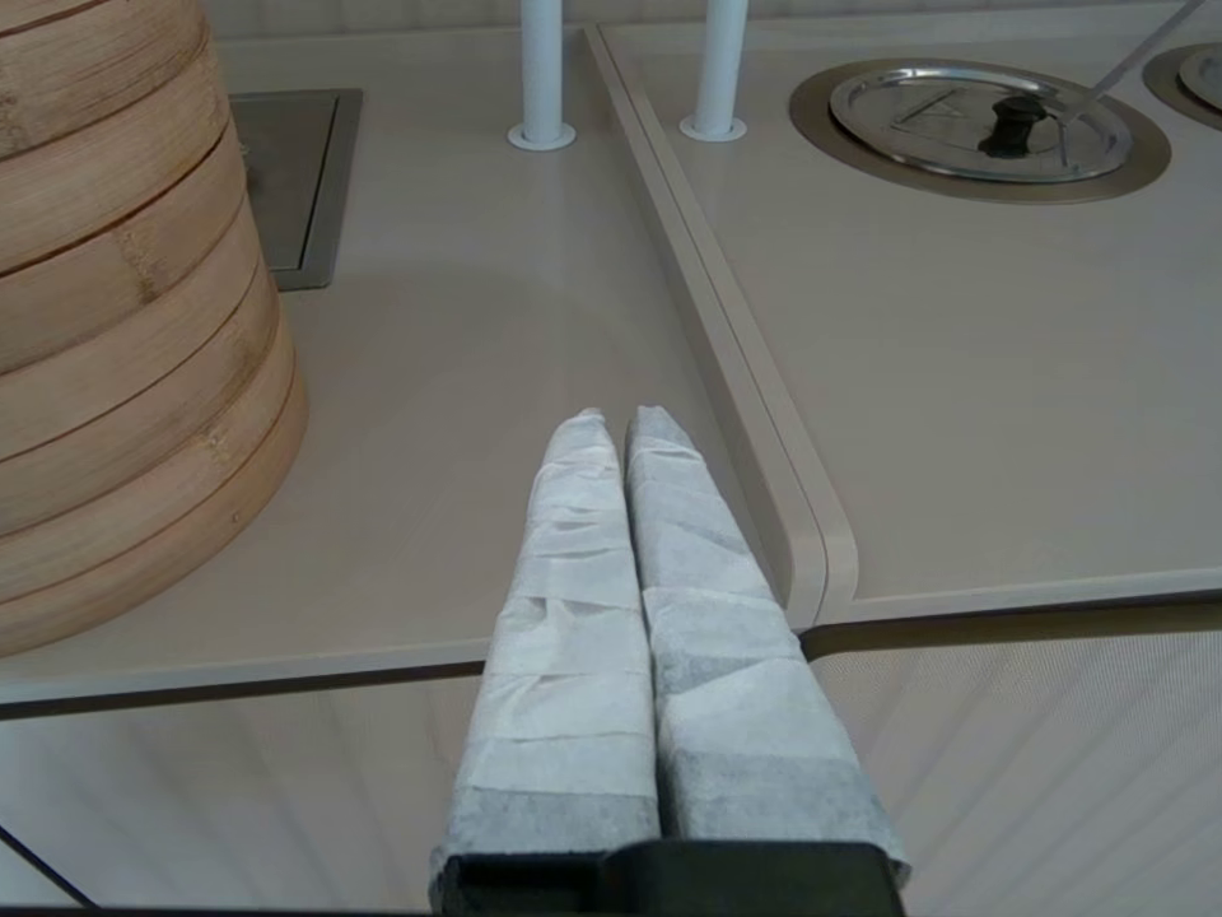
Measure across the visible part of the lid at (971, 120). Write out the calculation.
Actual span ≈ 24.8 cm
Opposite edges: (830, 100), (1131, 143)
Span in the image = sqrt((1131 - 830)^2 + (143 - 100)^2) = 304 px
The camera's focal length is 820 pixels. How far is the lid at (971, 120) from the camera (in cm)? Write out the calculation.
Distance = focal length * actual span / span in the image = 820 * 24.8 / 304 = 66.9 cm
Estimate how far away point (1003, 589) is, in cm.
36.9
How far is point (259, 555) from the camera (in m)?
0.389
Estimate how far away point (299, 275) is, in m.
0.552
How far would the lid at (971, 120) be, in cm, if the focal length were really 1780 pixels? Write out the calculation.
Distance = focal length * actual span / span in the image = 1780 * 24.8 / 304 = 145.2 cm
